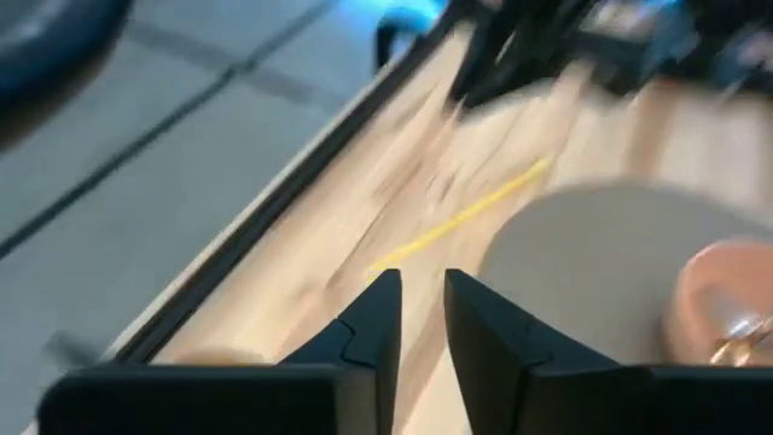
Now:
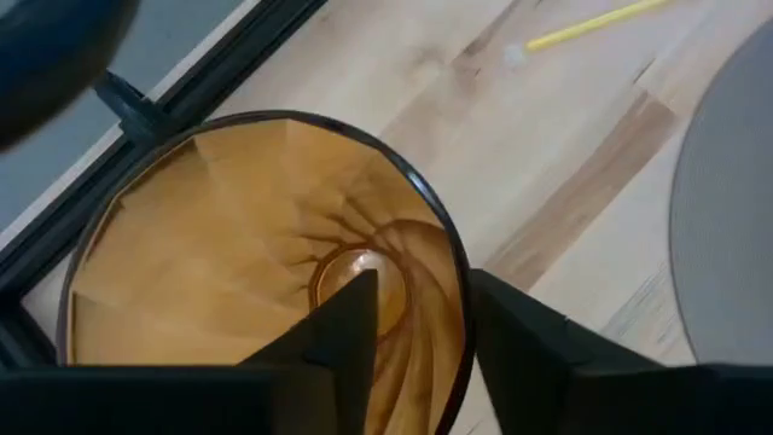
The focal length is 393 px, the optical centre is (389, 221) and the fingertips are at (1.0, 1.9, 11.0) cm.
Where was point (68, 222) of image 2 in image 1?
out of view
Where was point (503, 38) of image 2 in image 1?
[353, 268]
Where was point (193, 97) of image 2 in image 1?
[146, 343]
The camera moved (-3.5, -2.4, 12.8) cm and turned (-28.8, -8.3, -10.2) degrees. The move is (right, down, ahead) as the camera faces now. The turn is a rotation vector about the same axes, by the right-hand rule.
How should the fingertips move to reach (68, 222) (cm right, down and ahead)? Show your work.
Match in image 1: out of view, so can't triangulate
Estimated depth ~ 23.2 cm
Right of the camera ~ -19.2 cm
Down from the camera ~ 0.1 cm
Offset = (right, down, depth) - fingertips = (-19.2, 0.1, 23.2) - (1.0, 1.9, 11.0) = (-20.2, -1.8, 12.2) cm
Between the fingers? no
